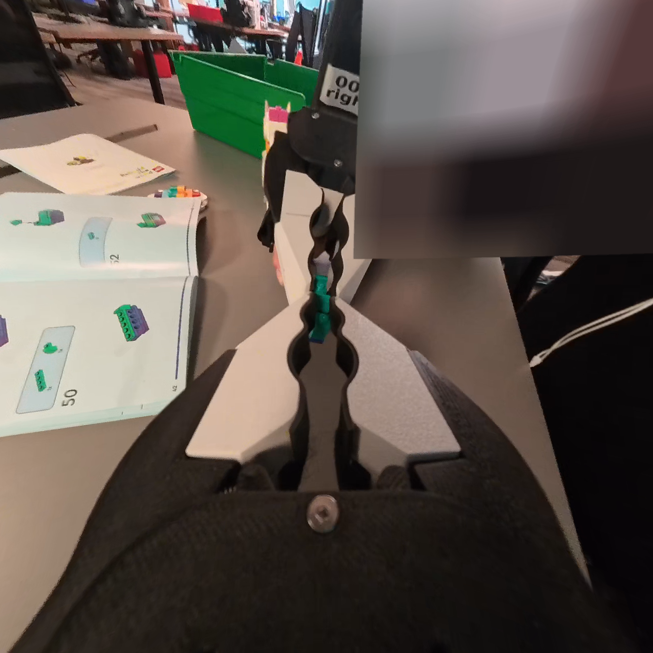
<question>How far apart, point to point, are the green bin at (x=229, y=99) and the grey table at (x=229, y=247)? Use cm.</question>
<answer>29.7 centimetres</answer>
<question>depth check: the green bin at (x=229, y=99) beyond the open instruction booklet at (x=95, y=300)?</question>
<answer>Yep</answer>
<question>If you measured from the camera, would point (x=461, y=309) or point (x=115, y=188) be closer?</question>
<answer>Point (x=461, y=309)</answer>
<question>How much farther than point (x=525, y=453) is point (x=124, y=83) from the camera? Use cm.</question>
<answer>361.4 centimetres</answer>
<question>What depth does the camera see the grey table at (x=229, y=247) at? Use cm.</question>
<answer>28.2 centimetres</answer>
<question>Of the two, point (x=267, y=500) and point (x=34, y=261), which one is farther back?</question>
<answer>Point (x=34, y=261)</answer>
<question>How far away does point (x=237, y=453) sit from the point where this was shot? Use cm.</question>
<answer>6.4 centimetres</answer>
